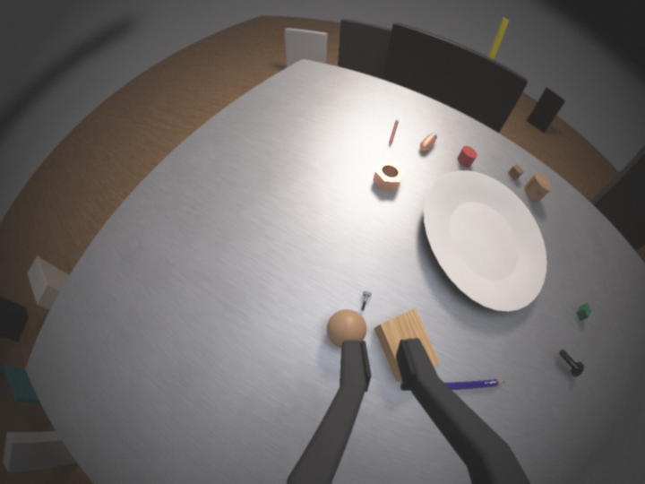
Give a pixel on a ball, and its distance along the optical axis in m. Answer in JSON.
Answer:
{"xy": [346, 327], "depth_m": 0.221}

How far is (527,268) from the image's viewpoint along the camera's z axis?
0.282 meters

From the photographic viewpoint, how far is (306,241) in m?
0.305

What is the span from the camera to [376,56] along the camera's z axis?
150.8 centimetres

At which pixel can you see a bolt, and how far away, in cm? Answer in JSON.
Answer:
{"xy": [366, 297], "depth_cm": 26.8}

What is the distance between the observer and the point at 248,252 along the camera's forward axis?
0.296 metres

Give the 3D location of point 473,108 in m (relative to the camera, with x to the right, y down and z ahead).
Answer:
(0.926, -0.816, 1.202)

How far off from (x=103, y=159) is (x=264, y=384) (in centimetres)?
273.0

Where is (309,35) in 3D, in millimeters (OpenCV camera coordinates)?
(-120, -1900, 1773)

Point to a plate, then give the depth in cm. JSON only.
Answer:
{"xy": [485, 239], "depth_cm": 30.8}

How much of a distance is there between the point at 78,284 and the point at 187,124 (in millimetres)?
2131

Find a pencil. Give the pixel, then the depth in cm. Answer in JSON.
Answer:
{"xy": [468, 384], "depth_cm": 21.8}

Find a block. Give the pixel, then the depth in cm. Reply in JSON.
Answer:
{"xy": [403, 331], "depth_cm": 22.8}

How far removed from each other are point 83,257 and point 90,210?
193.1 cm

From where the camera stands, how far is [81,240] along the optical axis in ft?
4.316

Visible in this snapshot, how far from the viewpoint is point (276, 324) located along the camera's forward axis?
259mm

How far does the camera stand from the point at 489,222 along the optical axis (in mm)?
322

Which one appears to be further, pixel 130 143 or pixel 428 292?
pixel 130 143

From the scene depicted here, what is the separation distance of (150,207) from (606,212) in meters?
2.081

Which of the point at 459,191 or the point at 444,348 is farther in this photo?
the point at 459,191

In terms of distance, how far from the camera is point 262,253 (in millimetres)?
296

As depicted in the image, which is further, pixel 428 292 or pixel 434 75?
pixel 434 75

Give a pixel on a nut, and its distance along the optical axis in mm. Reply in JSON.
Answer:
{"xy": [391, 171], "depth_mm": 352}
